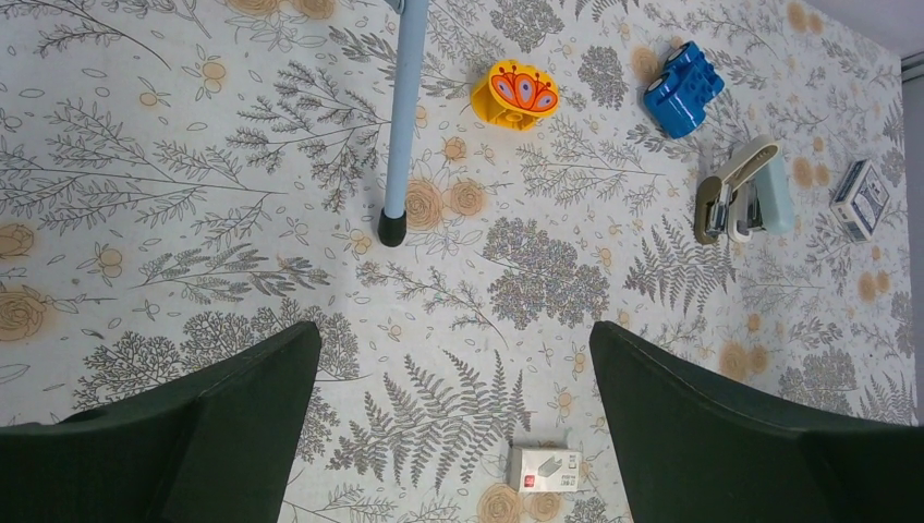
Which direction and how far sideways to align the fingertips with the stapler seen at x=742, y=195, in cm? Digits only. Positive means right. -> 29
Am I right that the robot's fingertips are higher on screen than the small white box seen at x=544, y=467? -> yes
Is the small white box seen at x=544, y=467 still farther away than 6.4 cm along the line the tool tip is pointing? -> no
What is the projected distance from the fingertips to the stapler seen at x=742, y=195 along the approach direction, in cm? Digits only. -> 28
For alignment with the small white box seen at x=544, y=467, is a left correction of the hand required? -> no
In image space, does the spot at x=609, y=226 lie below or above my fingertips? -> above
